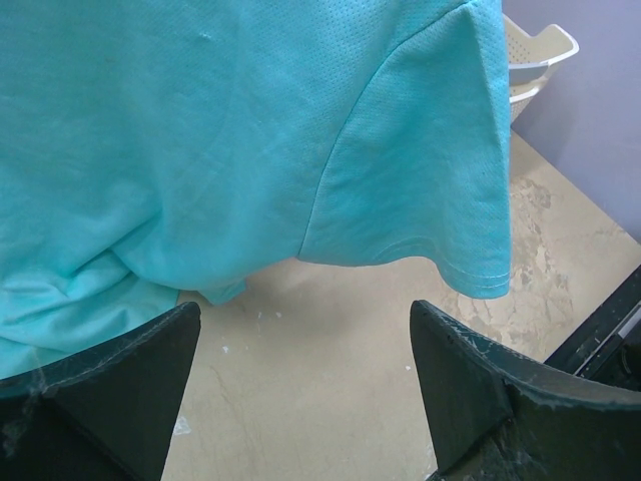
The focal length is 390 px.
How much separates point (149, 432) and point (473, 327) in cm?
47.6

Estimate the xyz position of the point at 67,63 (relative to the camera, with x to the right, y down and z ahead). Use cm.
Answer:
(-14.6, -10.2, 21.8)

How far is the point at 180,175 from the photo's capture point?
245 mm

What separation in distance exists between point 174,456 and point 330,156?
1.086 ft

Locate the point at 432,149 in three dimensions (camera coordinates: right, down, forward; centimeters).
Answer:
(4.9, -4.3, 17.8)

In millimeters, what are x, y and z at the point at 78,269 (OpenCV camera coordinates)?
(-244, 25, 381)

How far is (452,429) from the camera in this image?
0.102 meters

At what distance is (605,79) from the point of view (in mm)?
671

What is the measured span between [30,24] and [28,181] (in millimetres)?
145

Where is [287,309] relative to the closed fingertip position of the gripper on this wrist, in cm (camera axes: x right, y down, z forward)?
(-3.7, 5.3, 31.6)

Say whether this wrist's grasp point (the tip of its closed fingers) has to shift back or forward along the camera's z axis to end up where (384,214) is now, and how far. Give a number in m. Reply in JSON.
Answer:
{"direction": "forward", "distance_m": 0.067}

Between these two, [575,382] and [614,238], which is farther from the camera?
[614,238]

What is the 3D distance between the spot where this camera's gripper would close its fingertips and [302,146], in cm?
7.2

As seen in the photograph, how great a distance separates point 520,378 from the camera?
0.076m

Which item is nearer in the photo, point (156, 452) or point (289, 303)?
point (156, 452)

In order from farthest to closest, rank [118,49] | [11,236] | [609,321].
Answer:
1. [609,321]
2. [11,236]
3. [118,49]

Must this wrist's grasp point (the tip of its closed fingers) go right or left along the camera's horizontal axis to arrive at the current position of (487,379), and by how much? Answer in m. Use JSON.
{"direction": "right", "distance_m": 0.042}

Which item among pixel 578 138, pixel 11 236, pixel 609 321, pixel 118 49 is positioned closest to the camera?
pixel 118 49

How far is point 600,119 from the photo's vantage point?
0.699m

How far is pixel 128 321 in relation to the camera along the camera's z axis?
402mm

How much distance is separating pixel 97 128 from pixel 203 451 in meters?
0.296

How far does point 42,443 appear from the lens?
0.065 metres

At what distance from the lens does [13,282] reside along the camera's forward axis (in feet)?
1.104

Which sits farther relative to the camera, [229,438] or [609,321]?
[609,321]

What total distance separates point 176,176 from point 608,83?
0.762m

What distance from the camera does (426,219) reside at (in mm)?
210

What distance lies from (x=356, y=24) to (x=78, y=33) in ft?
0.505
